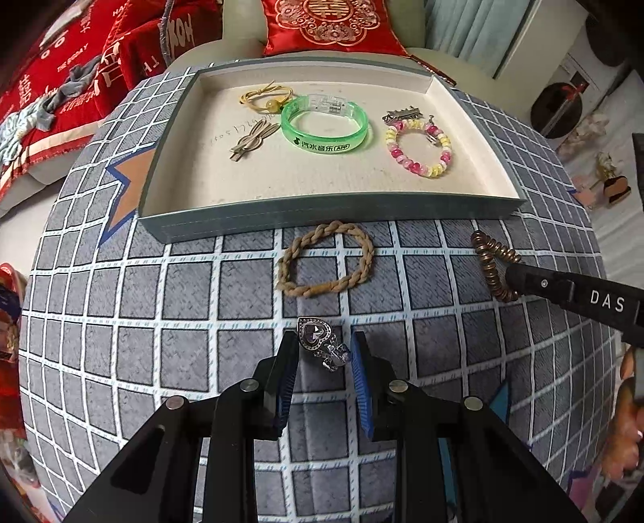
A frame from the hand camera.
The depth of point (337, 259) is 0.15 m.
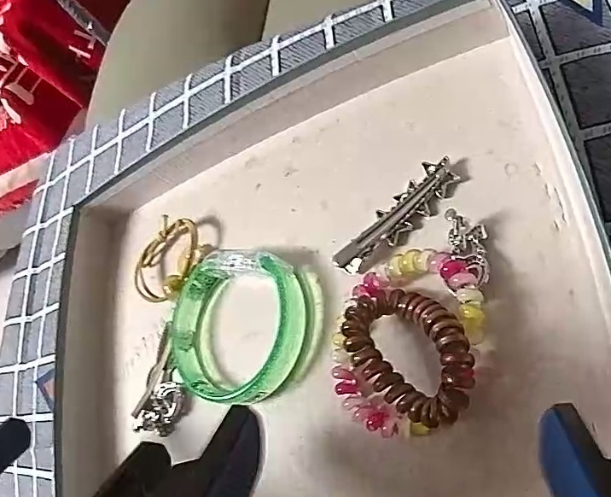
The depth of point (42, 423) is 0.35 m.
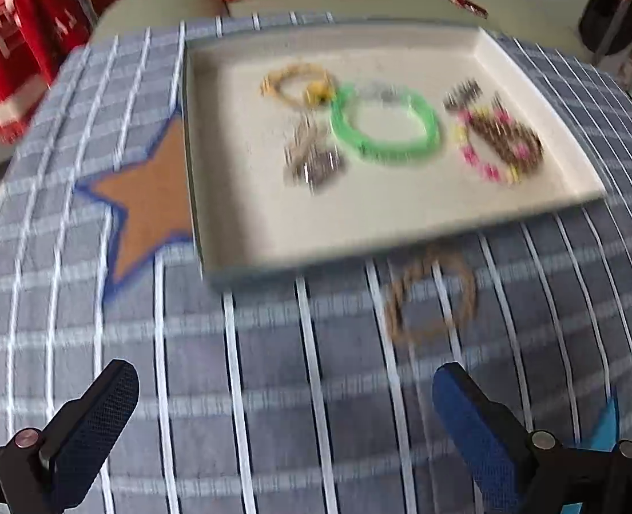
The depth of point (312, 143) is 0.22 m.
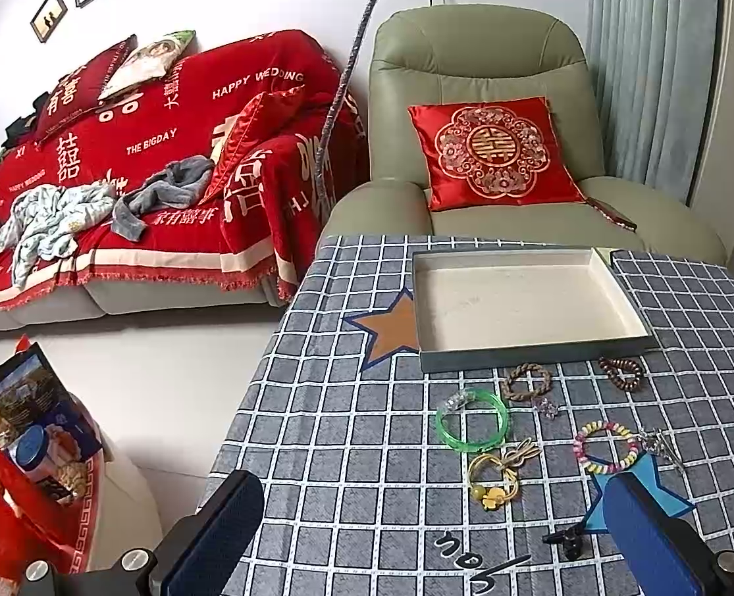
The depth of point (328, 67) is 1.48 m.
